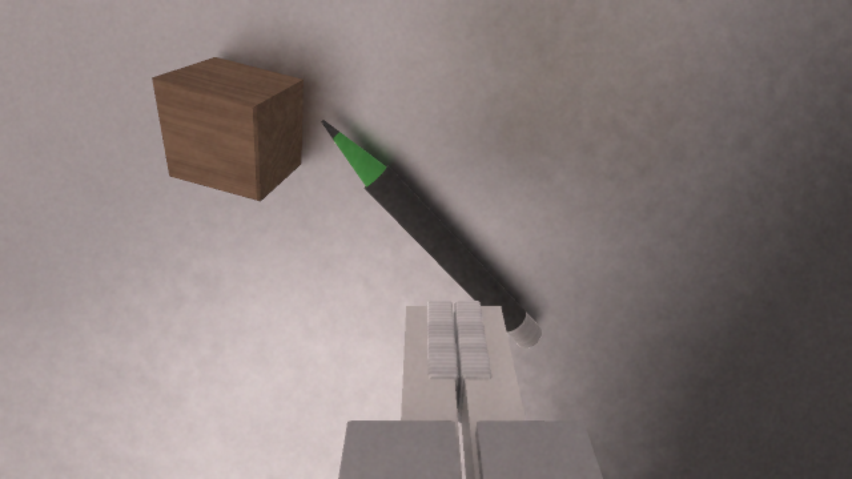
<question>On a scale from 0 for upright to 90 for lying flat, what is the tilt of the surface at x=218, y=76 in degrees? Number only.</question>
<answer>0</answer>
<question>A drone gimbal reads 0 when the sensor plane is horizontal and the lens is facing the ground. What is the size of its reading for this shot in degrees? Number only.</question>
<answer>35</answer>
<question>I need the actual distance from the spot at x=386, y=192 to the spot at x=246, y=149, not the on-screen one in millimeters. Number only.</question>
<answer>52</answer>
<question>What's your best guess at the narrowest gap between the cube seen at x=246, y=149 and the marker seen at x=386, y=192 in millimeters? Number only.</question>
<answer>10</answer>
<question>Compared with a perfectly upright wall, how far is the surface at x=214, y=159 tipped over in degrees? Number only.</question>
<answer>90</answer>
